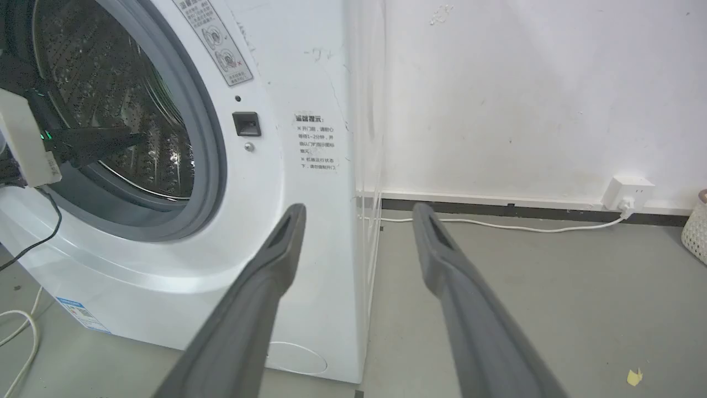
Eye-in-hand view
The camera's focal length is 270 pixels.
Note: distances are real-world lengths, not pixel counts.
distance the spot at [149, 214] to the spot at [249, 34]: 0.339 meters
measured depth of the spot at [73, 221]: 0.375 meters
depth reading for the spot at [207, 144]: 0.257 meters
spatial distance the spot at [497, 316] to the spot at [73, 221]: 0.539 meters
line length the spot at [207, 144] to the spot at [79, 258]: 0.347 meters
the spot at [149, 214] vs the spot at [249, 34] nearer: the spot at [249, 34]
more distant: the spot at [339, 90] or the spot at [497, 316]: the spot at [339, 90]
